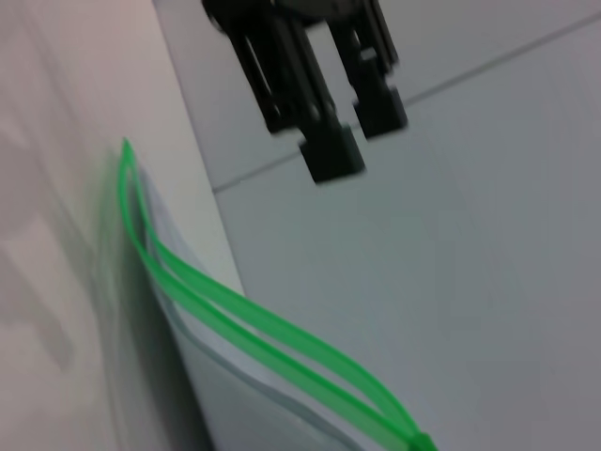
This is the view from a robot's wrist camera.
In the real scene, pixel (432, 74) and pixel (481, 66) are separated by 4.2 cm, point to point.
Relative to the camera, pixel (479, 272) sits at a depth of 46.1 cm.
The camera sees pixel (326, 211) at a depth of 50.4 cm.
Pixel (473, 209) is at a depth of 47.7 cm.
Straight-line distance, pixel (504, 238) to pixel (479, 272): 3.5 cm.
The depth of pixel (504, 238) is 46.5 cm.
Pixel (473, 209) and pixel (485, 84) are 11.2 cm apart.
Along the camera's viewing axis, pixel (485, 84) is 49.6 cm out.
